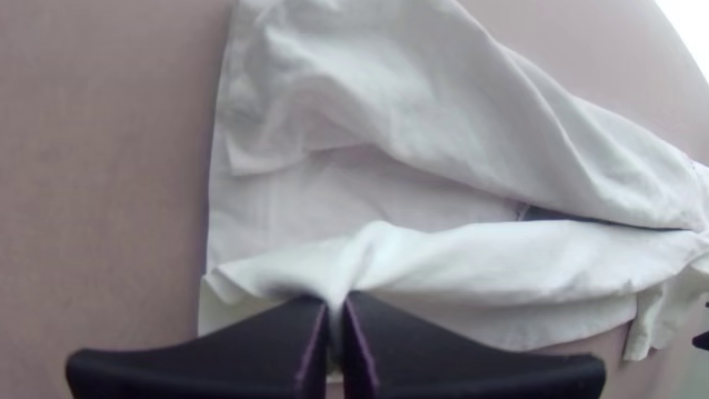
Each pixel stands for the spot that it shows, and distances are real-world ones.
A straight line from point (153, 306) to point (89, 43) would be 0.132 meters long.
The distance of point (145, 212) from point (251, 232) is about 0.052 meters.
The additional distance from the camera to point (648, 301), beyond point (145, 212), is 0.149 meters.
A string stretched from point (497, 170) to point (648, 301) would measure 0.285 meters.
